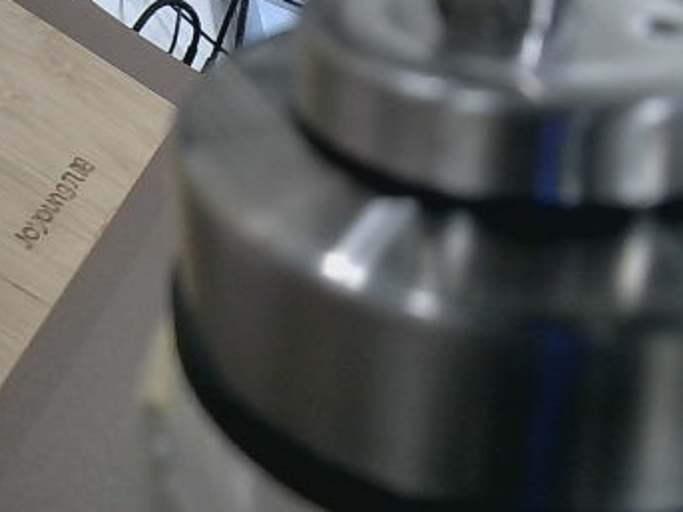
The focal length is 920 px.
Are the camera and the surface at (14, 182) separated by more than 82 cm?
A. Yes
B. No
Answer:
B
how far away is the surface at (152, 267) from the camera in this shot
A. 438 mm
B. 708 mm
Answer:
A
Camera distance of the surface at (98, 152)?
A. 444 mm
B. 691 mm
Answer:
A
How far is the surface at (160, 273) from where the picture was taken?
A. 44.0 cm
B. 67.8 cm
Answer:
A
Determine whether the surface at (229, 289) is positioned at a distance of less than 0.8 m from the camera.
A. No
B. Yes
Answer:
B
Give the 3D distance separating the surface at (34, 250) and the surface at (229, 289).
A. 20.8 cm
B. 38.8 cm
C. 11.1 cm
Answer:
C
